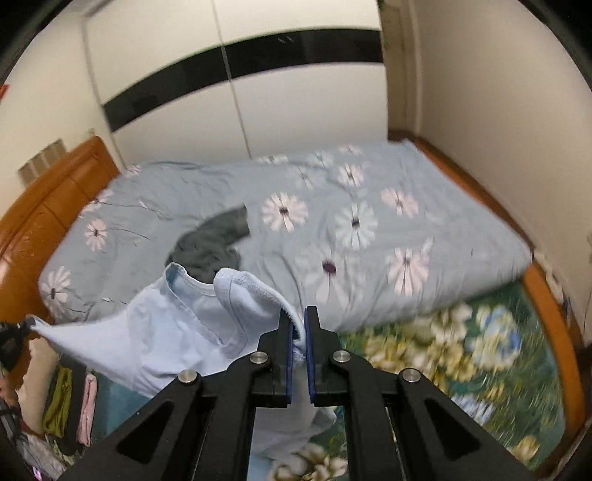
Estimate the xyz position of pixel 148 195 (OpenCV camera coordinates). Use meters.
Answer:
(-0.731, -0.286, 0.941)

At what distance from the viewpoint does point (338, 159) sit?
3.460ft

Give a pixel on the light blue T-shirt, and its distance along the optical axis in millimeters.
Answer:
(155, 333), 175 millimeters

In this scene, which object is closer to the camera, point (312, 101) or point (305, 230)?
point (305, 230)

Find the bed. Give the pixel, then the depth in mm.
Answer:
(431, 240), 605 mm

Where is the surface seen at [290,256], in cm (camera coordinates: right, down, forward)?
(-1.3, 0.9, 64.3)

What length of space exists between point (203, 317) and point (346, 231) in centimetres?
59.9

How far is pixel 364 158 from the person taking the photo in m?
1.03

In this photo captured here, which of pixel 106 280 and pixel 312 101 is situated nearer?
pixel 106 280

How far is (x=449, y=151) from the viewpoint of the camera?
1631 millimetres

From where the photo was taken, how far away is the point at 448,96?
129.7 centimetres

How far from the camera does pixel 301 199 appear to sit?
0.86 meters

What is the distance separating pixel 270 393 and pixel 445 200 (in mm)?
910

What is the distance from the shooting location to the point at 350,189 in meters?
0.86

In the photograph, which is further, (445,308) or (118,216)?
(118,216)

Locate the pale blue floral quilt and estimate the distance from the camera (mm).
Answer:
(370, 221), 722 mm

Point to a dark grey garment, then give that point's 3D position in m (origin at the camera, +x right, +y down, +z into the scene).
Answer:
(210, 244), at (-0.275, -0.029, 0.711)

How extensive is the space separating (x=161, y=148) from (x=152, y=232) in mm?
791

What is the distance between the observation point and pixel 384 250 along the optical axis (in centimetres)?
61.4

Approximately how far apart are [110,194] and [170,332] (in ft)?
3.65

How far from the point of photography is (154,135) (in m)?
1.20
